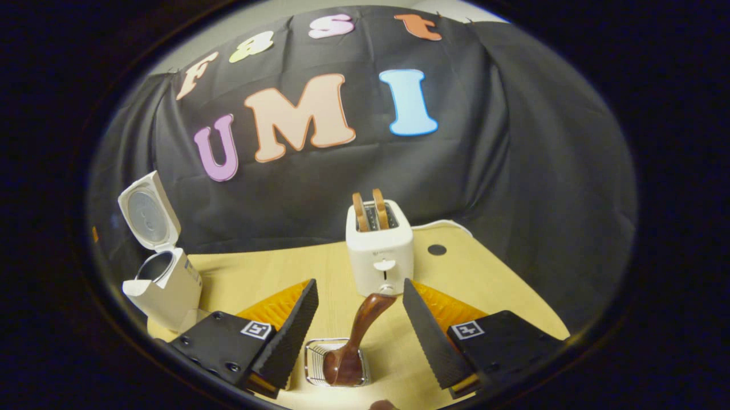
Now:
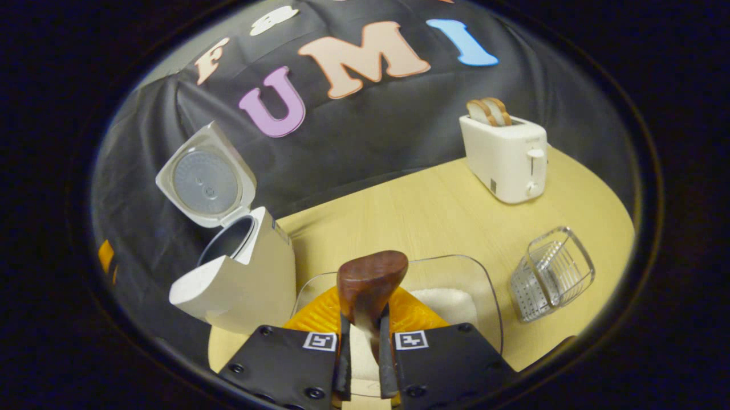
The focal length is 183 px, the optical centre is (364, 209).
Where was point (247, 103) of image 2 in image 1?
[200, 139]
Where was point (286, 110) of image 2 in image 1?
[224, 158]
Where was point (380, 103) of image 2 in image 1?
[298, 171]
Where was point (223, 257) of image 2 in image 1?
[149, 280]
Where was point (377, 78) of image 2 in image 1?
[300, 147]
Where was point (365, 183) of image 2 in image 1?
[277, 240]
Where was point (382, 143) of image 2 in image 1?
[295, 209]
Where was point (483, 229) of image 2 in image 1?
[326, 315]
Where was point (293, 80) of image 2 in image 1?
[234, 131]
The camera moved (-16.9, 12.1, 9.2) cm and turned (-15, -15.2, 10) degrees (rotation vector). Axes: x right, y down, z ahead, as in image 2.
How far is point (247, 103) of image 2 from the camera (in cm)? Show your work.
In image 1: (200, 139)
Lens distortion: too large to triangulate
Depth by eye ~ 52.0 cm
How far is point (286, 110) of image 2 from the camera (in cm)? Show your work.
In image 1: (224, 158)
Lens distortion: too large to triangulate
Depth by eye ~ 55.4 cm
